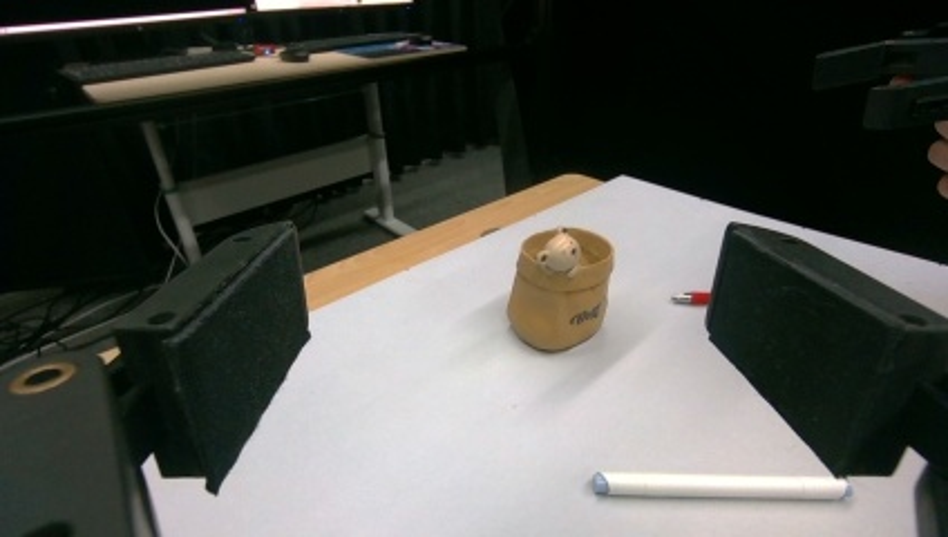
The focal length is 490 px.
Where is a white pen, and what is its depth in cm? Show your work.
Position in the image: (721, 484)
Edge pixels: (593, 485), (850, 488)
Apparent span = sqrt((850 - 593)^2 + (488 - 485)^2) = 257 px
Real span: about 14.7 cm
Distance from the camera = focal length * real span / apparent span = 490 * 14.7 / 257 = 28.0 cm
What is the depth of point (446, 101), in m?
2.638
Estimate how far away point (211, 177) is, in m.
1.635
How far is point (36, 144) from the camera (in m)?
1.331
